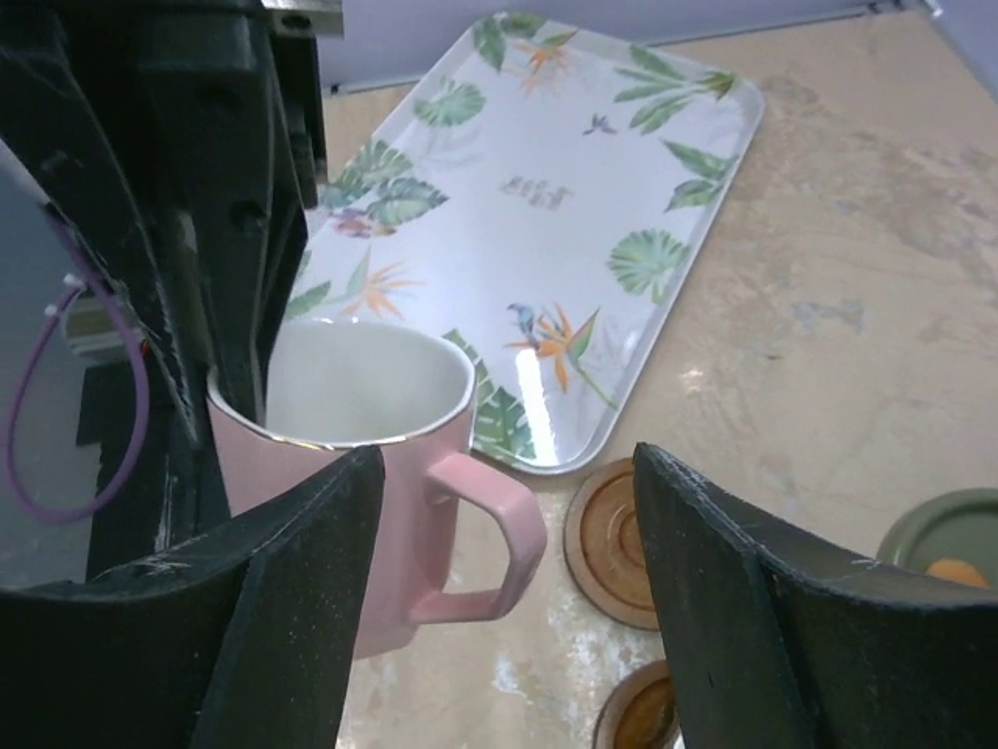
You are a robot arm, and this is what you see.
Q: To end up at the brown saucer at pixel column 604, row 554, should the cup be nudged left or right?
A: Right
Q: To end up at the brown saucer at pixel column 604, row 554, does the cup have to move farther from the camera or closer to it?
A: Farther
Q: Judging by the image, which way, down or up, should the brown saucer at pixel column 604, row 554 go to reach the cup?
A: Up
